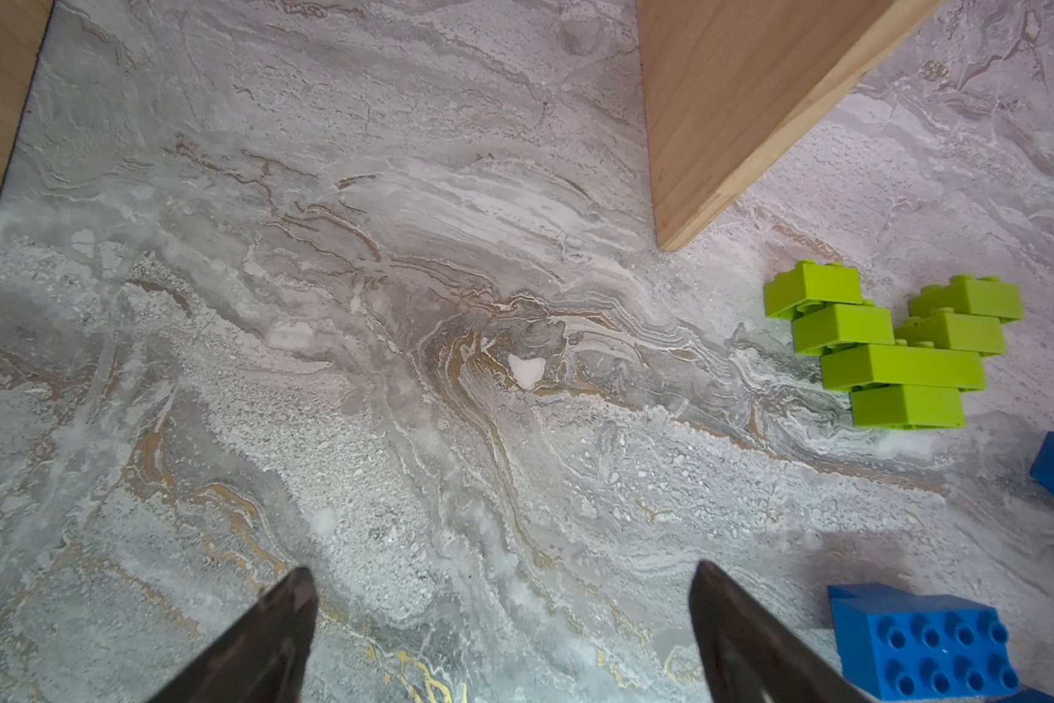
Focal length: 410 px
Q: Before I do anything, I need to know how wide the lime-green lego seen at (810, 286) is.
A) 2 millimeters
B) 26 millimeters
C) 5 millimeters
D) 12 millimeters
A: B
